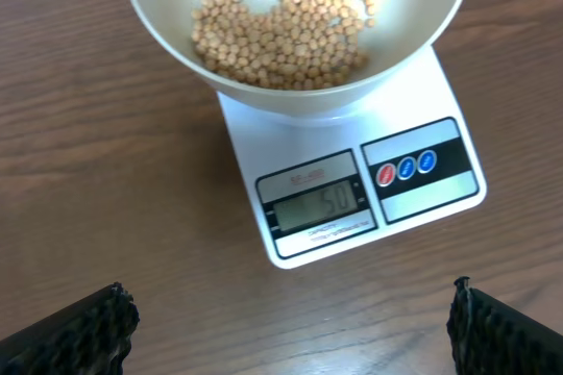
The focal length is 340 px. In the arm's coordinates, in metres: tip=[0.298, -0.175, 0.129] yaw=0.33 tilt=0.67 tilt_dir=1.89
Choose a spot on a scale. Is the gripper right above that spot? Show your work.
Scale: pixel (359, 172)
Spot straight below the gripper: (290, 280)
Error right in the image: about 0.044 m
Error up in the image: about 0.070 m
Image right, in the arm's axes = (cos(yaw), sin(yaw)) = (cos(0.33), sin(0.33)) = (0.946, 0.324)
Image up, in the arm's axes = (-sin(yaw), cos(yaw)) = (-0.324, 0.946)
Move = error right * image right + error up * image up = 0.044 * (0.946, 0.324) + 0.070 * (-0.324, 0.946) = (0.019, 0.080) m
New position = tip + move = (0.298, -0.175) + (0.019, 0.080) = (0.317, -0.095) m
Distance to move = sqrt(0.019^2 + 0.080^2) = 0.082 m
Lined up (within 0.02 m)? 0.082 >= 0.02, so no
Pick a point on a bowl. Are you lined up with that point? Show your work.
Bowl: pixel (412, 20)
Spot straight below the gripper: (290, 280)
Error right in the image: about 0.072 m
Error up in the image: about 0.155 m
Image right, in the arm's axes = (cos(yaw), sin(yaw)) = (cos(0.33), sin(0.33)) = (0.946, 0.324)
Image up, in the arm's axes = (-sin(yaw), cos(yaw)) = (-0.324, 0.946)
Move = error right * image right + error up * image up = 0.072 * (0.946, 0.324) + 0.155 * (-0.324, 0.946) = (0.018, 0.170) m
New position = tip + move = (0.298, -0.175) + (0.018, 0.170) = (0.316, -0.005) m
Distance to move = sqrt(0.018^2 + 0.170^2) = 0.171 m
Lined up (within 0.02 m)? 0.171 >= 0.02, so no
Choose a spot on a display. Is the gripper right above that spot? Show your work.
Display: pixel (326, 202)
Spot straight below the gripper: (290, 280)
Error right in the image: about 0.023 m
Error up in the image: about 0.050 m
Image right, in the arm's axes = (cos(yaw), sin(yaw)) = (cos(0.33), sin(0.33)) = (0.946, 0.324)
Image up, in the arm's axes = (-sin(yaw), cos(yaw)) = (-0.324, 0.946)
Move = error right * image right + error up * image up = 0.023 * (0.946, 0.324) + 0.050 * (-0.324, 0.946) = (0.006, 0.055) m
New position = tip + move = (0.298, -0.175) + (0.006, 0.055) = (0.304, -0.120) m
Distance to move = sqrt(0.006^2 + 0.055^2) = 0.055 m
Lined up (within 0.02 m)? 0.055 >= 0.02, so no
